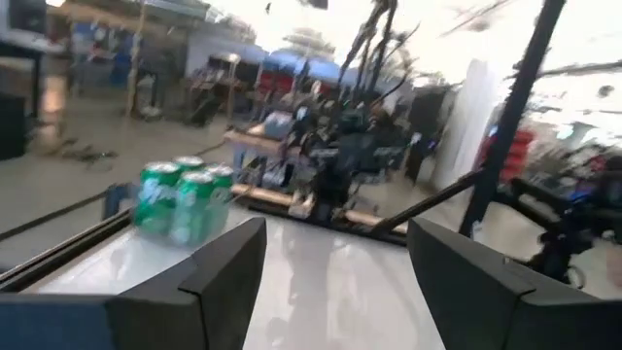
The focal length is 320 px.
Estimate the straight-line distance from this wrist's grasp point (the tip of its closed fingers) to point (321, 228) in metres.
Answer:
0.686

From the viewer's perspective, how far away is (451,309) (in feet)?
0.263

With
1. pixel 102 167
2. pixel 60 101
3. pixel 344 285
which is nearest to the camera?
pixel 344 285

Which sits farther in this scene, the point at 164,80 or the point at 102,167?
the point at 164,80

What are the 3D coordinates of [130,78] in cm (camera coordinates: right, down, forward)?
(-250.1, -136.8, 428.3)

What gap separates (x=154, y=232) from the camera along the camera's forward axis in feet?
1.827

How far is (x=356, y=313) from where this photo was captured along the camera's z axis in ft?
1.611

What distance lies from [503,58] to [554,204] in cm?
414.1

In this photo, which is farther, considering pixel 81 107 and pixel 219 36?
pixel 219 36

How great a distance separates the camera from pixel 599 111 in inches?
156.27

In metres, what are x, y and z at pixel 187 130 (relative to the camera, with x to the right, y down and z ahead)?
(-1.888, -0.709, 4.709)

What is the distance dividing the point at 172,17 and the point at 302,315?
4921 mm

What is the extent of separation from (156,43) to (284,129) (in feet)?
10.596

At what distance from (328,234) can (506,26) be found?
4654 millimetres

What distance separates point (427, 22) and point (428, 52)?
37.0cm

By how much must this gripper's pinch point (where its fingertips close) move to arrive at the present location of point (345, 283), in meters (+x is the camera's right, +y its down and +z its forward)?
(0.048, 0.171, 0.458)

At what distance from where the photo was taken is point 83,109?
4.003 metres

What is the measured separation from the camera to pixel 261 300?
0.472 m

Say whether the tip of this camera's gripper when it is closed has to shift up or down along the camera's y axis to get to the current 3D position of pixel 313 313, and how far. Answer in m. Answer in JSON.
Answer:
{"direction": "down", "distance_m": 0.183}

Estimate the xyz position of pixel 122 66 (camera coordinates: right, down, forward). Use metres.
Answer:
(-2.556, -1.498, 4.194)

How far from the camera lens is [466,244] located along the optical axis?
0.082 metres

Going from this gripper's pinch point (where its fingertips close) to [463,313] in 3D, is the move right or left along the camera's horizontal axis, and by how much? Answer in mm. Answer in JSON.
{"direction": "right", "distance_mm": 26}

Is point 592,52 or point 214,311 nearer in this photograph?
point 214,311

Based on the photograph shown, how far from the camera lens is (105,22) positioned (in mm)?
3946

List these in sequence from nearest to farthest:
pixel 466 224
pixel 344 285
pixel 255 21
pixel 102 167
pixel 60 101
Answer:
pixel 344 285
pixel 466 224
pixel 102 167
pixel 60 101
pixel 255 21

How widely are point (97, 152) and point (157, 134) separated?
945mm

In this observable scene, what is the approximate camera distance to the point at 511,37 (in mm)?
4077
